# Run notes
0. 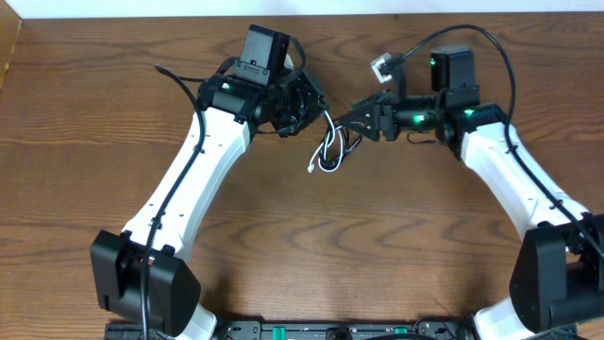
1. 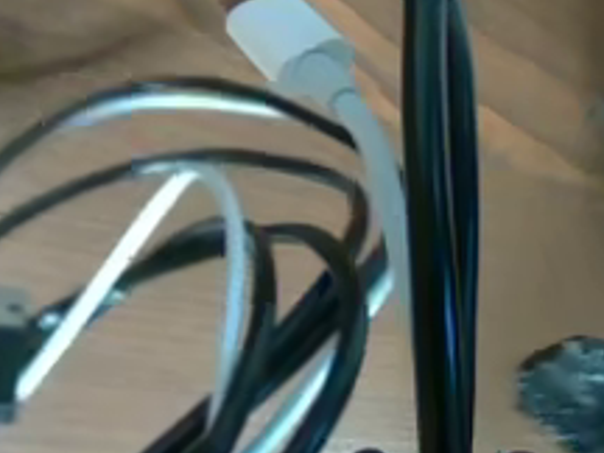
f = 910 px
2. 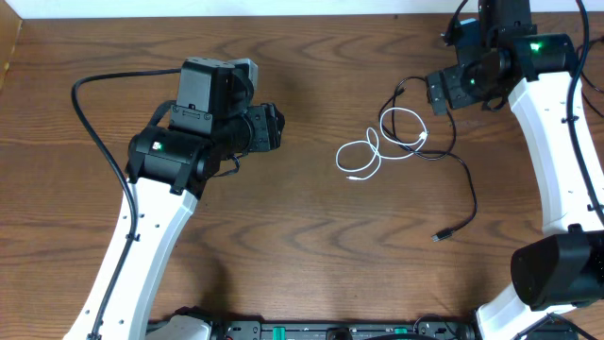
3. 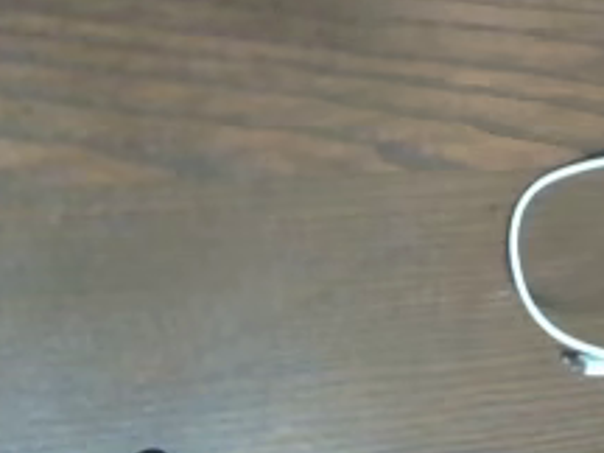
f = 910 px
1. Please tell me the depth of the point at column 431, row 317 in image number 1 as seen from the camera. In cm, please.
8.8 cm
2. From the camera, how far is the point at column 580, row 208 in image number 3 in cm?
38.3 cm
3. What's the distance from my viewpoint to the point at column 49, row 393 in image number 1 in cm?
32.2 cm
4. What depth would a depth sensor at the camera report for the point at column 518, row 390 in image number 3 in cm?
36.9 cm
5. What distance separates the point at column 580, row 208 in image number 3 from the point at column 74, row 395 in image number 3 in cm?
21.5 cm
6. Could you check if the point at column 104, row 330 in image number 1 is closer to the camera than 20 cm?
No
